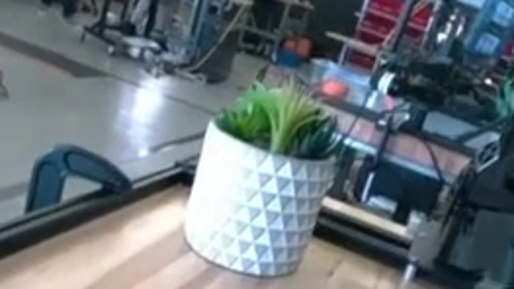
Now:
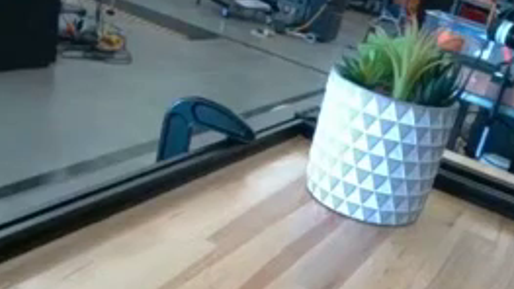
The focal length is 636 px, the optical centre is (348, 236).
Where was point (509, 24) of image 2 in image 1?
[390, 75]
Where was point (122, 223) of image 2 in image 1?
out of view
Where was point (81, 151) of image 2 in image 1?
out of view
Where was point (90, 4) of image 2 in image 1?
out of view
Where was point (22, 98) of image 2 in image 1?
out of view
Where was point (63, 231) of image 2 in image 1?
out of view
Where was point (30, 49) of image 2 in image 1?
out of view
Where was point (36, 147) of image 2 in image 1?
out of view
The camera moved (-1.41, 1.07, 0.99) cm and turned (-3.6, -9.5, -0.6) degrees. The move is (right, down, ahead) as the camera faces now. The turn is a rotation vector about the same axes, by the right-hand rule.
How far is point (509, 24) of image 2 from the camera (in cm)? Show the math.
In image 1: (390, 75)
Lens distortion: small
Corrected for the turn = (390, 75) rotated by (3.6, 9.5, 0.6) degrees = (502, 28)
Parallax in x = 502 - 509 = -7 px, too small to triangulate
Depth by eye ≈ 173.3 cm
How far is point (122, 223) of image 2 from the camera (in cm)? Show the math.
In image 1: out of view, so can't triangulate
Depth by eye ≈ 50.0 cm
